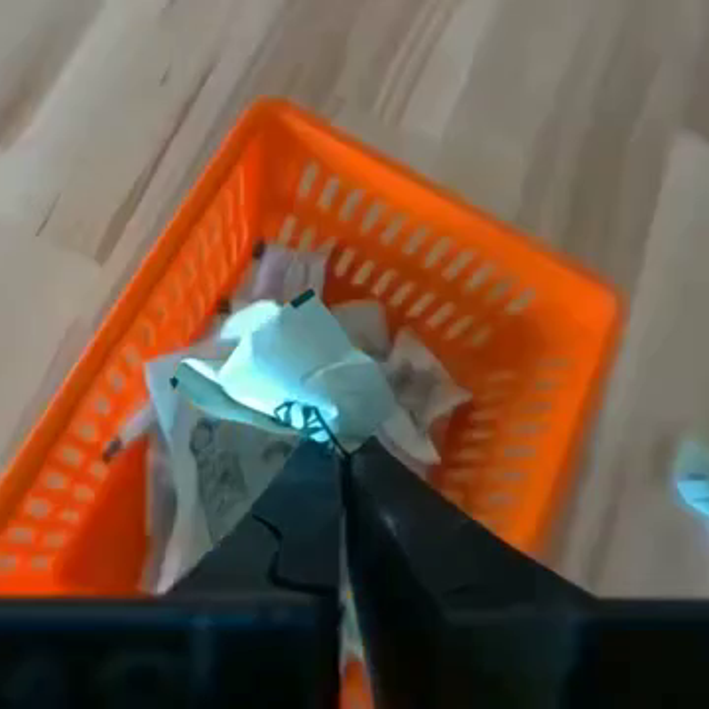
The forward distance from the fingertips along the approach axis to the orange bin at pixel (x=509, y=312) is 9 cm.
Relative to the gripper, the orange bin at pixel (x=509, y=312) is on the right.
